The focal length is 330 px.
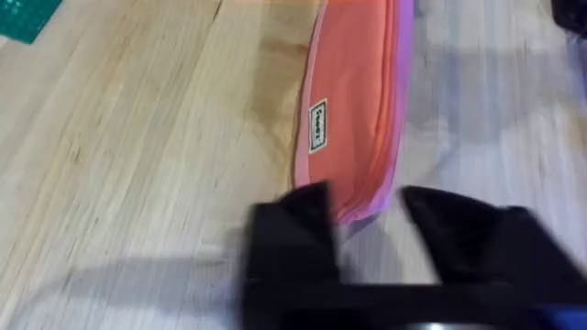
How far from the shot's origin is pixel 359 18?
226 mm

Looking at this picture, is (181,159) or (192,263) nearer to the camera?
(192,263)

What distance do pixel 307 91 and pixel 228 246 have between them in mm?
133

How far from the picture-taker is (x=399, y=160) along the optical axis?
0.967ft

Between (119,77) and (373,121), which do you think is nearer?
(373,121)

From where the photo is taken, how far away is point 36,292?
0.673ft

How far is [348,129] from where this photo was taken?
0.22 meters

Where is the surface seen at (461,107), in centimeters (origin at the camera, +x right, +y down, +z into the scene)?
(17.0, -6.0, 33.2)

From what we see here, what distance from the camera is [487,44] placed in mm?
372

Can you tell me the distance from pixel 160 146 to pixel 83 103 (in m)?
0.07

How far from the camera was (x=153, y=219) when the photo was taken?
234 mm

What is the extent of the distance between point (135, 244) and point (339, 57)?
0.19 m

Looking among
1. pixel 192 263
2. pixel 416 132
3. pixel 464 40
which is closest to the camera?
pixel 192 263

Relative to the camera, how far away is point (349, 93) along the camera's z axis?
8.62 inches

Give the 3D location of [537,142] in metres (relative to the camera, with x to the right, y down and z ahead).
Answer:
(0.251, -0.026, 0.339)

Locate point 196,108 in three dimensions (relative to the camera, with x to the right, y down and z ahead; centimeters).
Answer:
(-7.6, -4.8, 26.9)

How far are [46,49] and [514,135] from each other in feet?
1.39

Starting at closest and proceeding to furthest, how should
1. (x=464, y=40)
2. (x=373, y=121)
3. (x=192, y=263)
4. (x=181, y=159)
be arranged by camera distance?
1. (x=373, y=121)
2. (x=192, y=263)
3. (x=181, y=159)
4. (x=464, y=40)

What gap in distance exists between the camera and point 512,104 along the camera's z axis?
349 millimetres

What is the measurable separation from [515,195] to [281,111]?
0.23 metres

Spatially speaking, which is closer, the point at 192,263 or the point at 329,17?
the point at 192,263

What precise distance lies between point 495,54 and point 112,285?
1.395ft

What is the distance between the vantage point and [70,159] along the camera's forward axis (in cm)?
23.5
